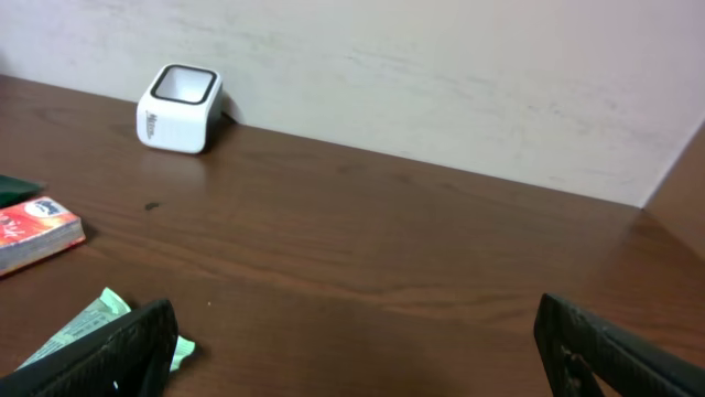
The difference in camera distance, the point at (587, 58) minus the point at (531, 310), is 17.5 cm.
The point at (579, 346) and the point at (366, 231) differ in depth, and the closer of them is the point at (579, 346).
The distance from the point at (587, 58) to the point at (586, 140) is 13.5 cm.
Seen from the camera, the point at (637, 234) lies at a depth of 56.0 cm.
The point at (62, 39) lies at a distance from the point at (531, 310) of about 75.7 cm.
